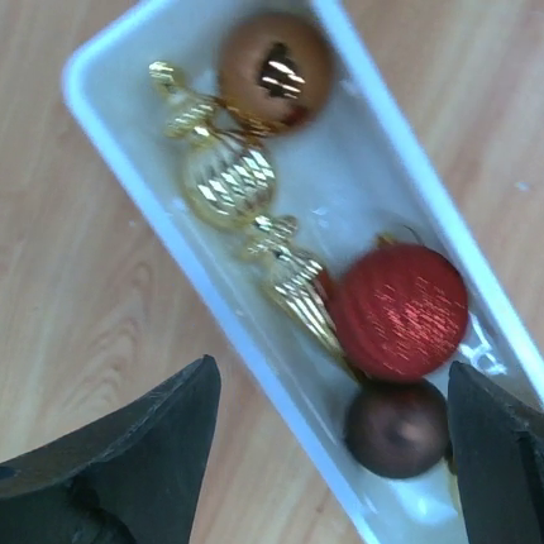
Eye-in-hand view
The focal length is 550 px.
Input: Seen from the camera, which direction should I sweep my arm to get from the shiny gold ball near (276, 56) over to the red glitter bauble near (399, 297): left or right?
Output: Right
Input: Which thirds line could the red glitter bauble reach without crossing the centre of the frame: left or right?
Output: Right
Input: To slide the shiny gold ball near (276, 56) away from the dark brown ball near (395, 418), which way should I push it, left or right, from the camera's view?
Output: Left
